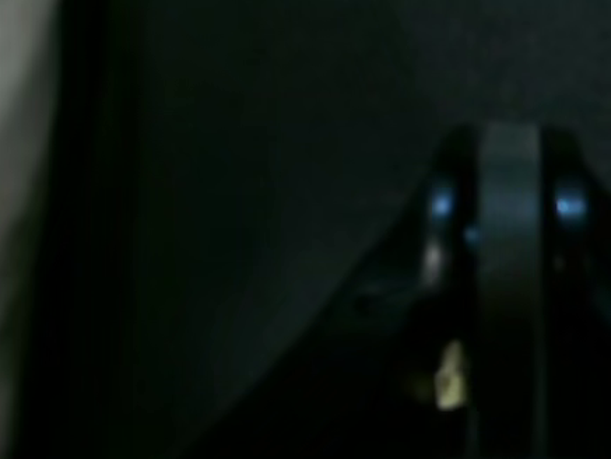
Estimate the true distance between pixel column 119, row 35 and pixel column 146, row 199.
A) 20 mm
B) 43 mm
B
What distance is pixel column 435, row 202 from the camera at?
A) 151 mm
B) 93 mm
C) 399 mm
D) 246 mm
B
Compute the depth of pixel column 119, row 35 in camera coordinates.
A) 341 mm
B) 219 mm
B
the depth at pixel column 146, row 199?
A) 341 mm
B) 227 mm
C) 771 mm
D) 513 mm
B
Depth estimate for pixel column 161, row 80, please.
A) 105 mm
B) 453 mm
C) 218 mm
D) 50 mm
C
